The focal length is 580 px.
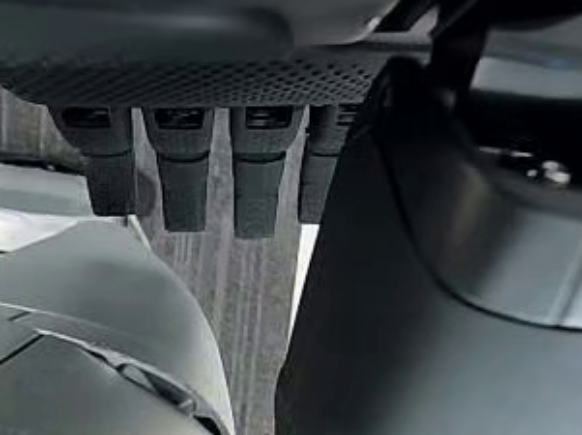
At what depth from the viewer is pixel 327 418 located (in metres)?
0.071

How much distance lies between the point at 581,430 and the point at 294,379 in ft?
0.104

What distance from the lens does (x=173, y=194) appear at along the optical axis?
0.597ft

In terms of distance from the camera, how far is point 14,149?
54.3cm

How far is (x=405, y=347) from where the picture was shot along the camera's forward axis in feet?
0.199

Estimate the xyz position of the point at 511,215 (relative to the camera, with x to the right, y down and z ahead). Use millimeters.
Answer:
(18, 0, 52)

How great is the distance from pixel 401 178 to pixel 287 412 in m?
0.038

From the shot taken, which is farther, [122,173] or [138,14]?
[122,173]

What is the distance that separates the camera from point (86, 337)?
4.40 inches

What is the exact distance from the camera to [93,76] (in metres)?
0.088

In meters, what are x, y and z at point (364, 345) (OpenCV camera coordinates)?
(0.008, 0.014, 0.064)

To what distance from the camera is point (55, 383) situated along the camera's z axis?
0.321 ft

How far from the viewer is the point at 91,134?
5.25 inches

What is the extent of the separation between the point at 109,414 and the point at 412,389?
59 millimetres

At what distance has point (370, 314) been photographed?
6.3cm

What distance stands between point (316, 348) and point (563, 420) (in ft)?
0.086

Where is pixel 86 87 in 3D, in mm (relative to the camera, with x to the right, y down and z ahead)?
(-33, -21, 92)

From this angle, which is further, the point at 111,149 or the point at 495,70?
the point at 111,149

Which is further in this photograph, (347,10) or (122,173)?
(122,173)

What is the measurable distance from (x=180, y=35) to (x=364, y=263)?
0.103ft

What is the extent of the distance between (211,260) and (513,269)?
2.049 feet
